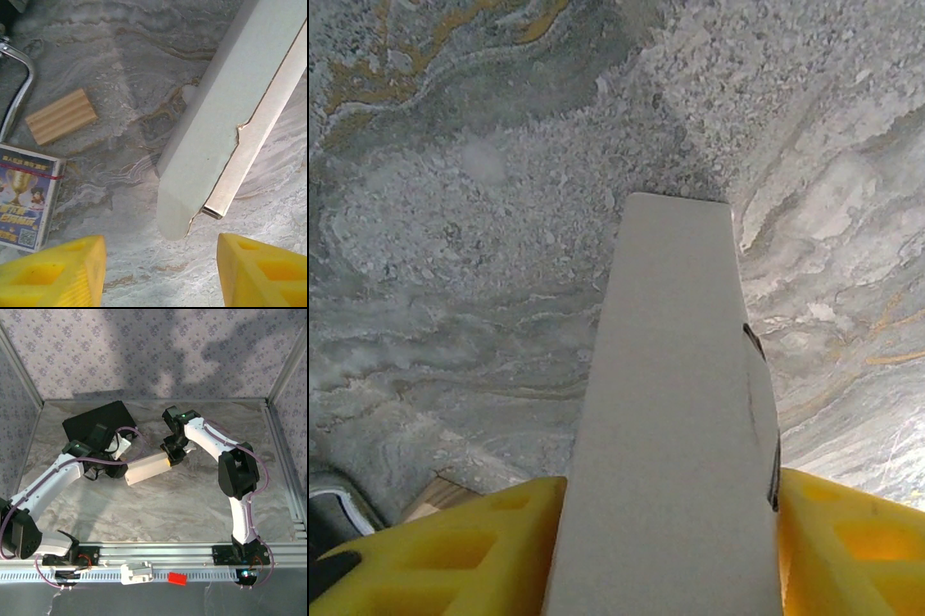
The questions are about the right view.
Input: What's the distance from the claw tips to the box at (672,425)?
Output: Around 1.7 cm to the box at (672,425).
